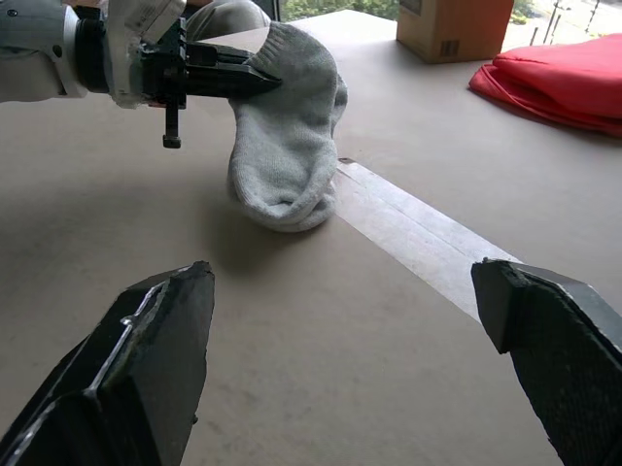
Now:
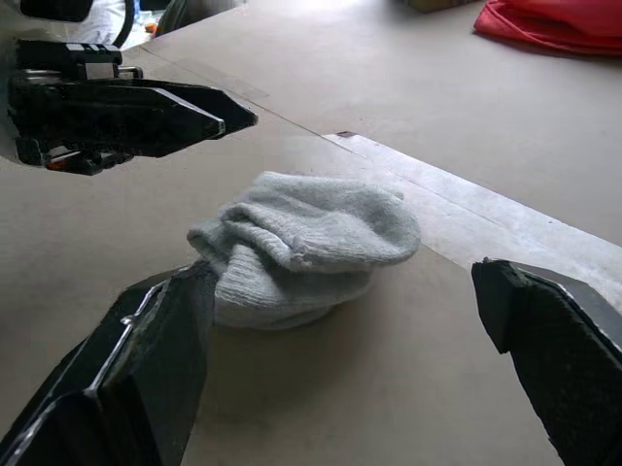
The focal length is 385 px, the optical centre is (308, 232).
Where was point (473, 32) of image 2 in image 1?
[468, 88]
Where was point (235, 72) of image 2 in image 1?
hidden
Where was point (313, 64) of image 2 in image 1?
hidden
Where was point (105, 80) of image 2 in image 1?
moved
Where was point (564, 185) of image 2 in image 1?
[526, 231]
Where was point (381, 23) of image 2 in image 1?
[389, 67]
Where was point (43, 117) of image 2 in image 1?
moved
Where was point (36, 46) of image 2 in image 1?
moved
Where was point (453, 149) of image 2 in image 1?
[437, 188]
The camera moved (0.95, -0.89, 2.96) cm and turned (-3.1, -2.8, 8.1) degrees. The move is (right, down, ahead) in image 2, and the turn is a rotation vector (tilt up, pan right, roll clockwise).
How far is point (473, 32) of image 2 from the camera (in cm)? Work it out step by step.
In image 1: (468, 88)
Lens distortion: small
With the camera's turn undone = (468, 88) rotated by (3.1, 2.8, -8.1) degrees = (470, 37)
Parallax in y = 37 − 32 = 5 px, too small to triangulate
Depth ≈ 40.8 cm
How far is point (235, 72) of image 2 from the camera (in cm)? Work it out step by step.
In image 1: hidden, so can't triangulate
Depth ≈ 39.5 cm
